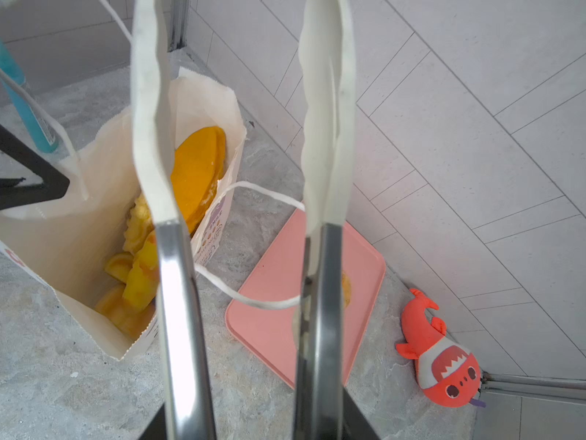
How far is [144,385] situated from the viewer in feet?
1.06

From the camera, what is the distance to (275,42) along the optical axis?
0.55 meters

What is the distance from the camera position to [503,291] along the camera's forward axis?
58.9 centimetres

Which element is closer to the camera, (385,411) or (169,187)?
(169,187)

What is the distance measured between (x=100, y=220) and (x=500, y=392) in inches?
37.63

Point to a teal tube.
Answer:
(30, 118)

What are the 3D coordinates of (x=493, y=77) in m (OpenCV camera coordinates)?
(0.286, -0.192, 0.425)

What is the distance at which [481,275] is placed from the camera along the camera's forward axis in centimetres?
59.6

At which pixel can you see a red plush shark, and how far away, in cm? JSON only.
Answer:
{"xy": [442, 366], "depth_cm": 53.2}

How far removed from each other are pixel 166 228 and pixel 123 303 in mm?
300

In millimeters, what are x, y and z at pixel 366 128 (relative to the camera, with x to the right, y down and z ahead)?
(145, -174, 552)

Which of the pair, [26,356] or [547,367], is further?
[547,367]

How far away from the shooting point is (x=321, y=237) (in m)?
0.07

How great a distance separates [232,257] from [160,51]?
424 millimetres

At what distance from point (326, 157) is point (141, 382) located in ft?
1.38

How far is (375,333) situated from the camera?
1.890 feet

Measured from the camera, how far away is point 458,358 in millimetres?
543

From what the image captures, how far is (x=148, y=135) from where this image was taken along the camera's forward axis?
6.8cm

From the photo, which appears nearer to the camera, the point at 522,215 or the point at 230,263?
the point at 230,263
